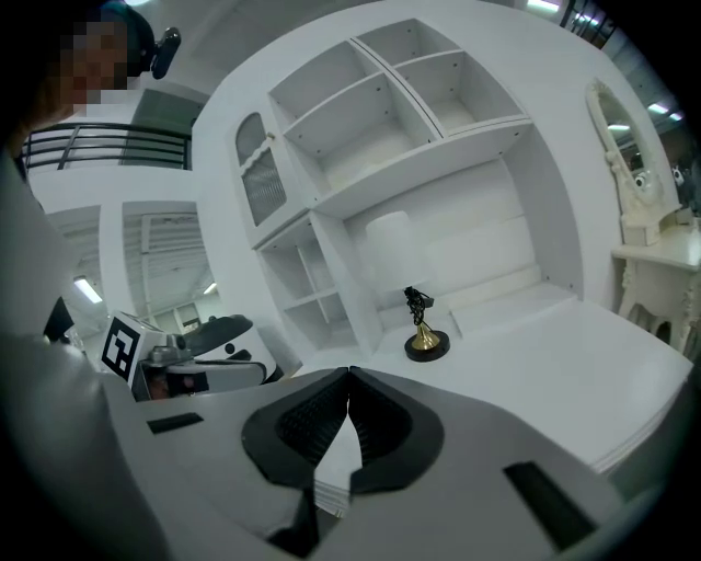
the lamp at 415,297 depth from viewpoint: 42.0 cm
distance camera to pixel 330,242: 49.8 cm
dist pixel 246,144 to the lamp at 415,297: 84.7 cm
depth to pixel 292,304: 58.6 cm
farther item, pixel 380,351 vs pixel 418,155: pixel 380,351
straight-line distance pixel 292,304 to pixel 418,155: 60.2 cm
